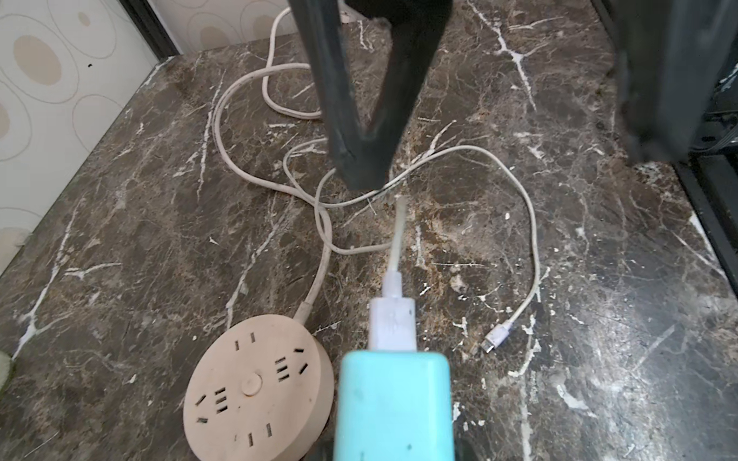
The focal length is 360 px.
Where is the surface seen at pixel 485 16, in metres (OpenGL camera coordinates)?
(0.168, 0.284, -0.524)

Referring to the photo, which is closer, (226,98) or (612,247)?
(612,247)

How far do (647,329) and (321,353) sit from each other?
22.8cm

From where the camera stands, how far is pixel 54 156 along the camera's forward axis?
1.812 feet

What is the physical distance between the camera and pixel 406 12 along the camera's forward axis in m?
0.128

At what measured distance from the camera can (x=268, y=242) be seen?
370 millimetres

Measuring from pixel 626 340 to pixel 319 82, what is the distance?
10.04 inches

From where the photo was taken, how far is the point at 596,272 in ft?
0.881

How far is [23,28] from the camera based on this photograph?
53.3 centimetres

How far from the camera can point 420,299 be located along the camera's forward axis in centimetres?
29.3

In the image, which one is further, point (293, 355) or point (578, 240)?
point (578, 240)

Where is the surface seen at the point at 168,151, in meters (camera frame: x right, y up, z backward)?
(-0.268, 0.098, -0.512)

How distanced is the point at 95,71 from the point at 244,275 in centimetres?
50.0

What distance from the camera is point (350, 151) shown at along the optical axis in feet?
0.363

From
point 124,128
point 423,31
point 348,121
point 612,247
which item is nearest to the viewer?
point 348,121

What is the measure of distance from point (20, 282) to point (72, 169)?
0.678ft

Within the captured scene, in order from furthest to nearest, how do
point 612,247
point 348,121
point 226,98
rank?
point 226,98 → point 612,247 → point 348,121

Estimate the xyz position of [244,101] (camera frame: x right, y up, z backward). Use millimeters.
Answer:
(-177, 172, -544)

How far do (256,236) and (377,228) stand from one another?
0.128 metres

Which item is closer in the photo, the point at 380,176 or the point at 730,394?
the point at 380,176

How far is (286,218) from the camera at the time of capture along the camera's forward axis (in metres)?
0.384

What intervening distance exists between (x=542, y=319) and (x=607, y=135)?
0.657ft

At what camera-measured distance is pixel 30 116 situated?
530 mm
